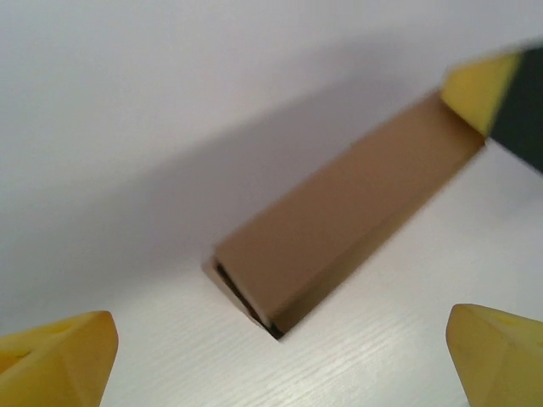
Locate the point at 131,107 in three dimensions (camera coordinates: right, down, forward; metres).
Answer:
(-0.099, -0.069, 0.239)

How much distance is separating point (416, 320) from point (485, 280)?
0.08 m

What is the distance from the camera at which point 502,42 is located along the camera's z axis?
35.7 cm

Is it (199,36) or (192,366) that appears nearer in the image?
(192,366)

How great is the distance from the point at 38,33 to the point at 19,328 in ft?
0.65

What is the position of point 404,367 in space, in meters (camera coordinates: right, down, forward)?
(0.104, 0.125, 0.252)

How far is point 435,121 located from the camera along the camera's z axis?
0.16 metres

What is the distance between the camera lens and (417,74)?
31.7 cm

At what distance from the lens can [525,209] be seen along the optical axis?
31.7cm

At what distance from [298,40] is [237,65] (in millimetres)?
64

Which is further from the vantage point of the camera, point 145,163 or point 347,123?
point 347,123

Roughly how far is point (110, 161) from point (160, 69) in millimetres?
81

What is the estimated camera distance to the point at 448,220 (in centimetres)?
29.1

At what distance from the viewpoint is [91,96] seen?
233 millimetres

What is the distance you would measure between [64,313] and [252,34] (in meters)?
0.25

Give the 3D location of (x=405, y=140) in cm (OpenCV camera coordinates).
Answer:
(6.5, -3.0, 15.7)

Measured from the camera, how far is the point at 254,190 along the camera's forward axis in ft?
0.82

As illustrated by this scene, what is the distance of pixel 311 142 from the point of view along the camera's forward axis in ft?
0.89

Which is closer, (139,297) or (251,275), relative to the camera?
(251,275)

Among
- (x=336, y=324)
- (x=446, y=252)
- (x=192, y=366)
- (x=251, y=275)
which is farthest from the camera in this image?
(x=446, y=252)

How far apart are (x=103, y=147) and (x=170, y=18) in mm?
119

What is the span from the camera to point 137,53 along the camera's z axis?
0.814 ft

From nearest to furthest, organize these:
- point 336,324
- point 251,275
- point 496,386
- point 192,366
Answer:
point 496,386, point 251,275, point 192,366, point 336,324
